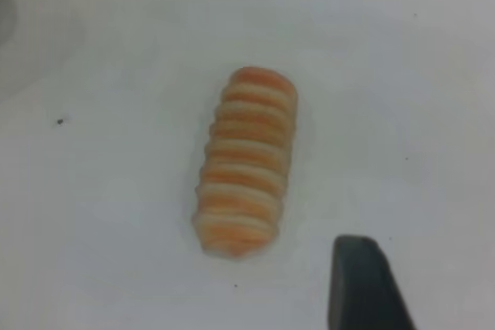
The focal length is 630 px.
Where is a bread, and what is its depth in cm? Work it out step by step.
Location: (241, 191)
Edge pixels: (229, 254), (263, 69)
Size in pixels = √((263 − 229)² + (254 − 69)²) = 188 px
True size ≈ 14.2 cm
Depth = focal length × true size / size in pixels = 630 × 14.2 / 188 = 47.6 cm
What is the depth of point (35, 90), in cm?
52.2
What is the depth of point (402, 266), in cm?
45.5
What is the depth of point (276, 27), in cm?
54.5
